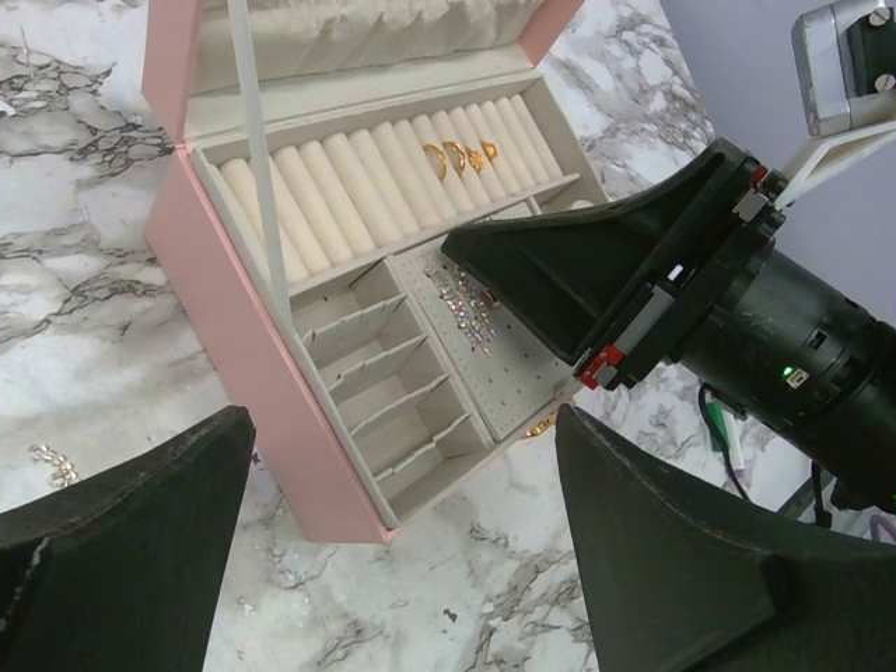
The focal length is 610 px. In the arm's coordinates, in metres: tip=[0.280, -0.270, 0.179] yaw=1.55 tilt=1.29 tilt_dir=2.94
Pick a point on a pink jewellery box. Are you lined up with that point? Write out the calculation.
Pink jewellery box: at (389, 377)
Going straight down, the gripper lands at: (219, 492)
Offset right in the picture ≈ 0.056 m
Offset up in the picture ≈ 0.049 m
Picture right, in the arm's axes = (cos(yaw), sin(yaw)) = (cos(1.55), sin(1.55)) = (0.021, 1.000)
Picture up, in the arm's axes = (-sin(yaw), cos(yaw)) = (-1.000, 0.021)
Move = offset right × picture right + offset up × picture up = 0.056 × (0.021, 1.000) + 0.049 × (-1.000, 0.021) = (-0.048, 0.057) m
New position = tip + move = (0.280, -0.270) + (-0.048, 0.057) = (0.232, -0.213) m
Length of the move = √((-0.048)² + 0.057²) = 0.075 m
Lined up (within 0.02 m)? 0.075 ≥ 0.02, so no
